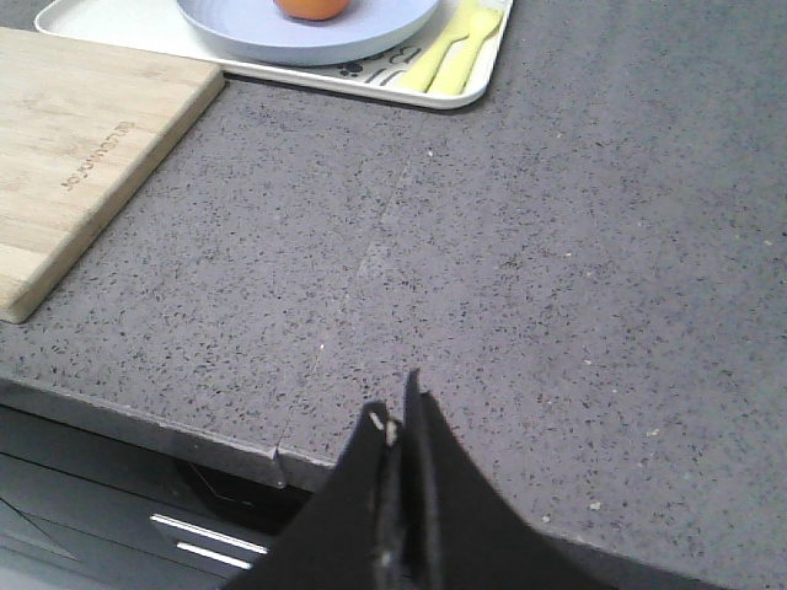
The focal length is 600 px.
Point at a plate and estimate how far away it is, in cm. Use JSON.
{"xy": [250, 30], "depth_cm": 51.3}
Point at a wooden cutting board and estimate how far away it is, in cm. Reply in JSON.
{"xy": [94, 113], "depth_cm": 42.0}
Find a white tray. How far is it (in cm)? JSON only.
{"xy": [151, 25], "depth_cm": 51.8}
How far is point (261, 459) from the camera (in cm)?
27.5
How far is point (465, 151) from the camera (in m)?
0.410
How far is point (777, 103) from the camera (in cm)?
45.1
